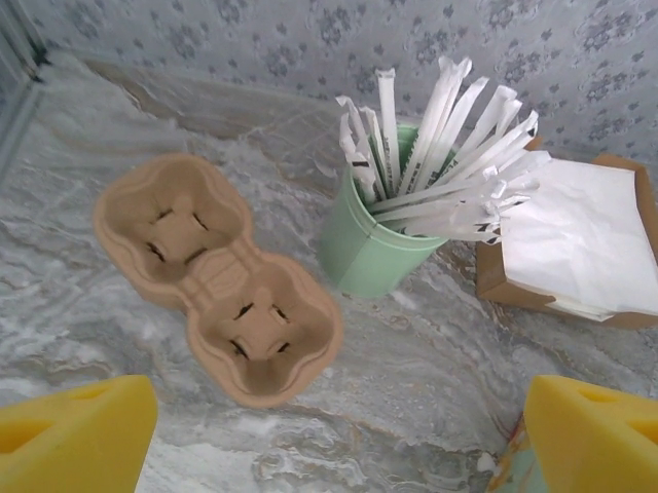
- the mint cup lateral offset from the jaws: right by 22 millimetres
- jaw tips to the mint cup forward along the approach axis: 240 millimetres
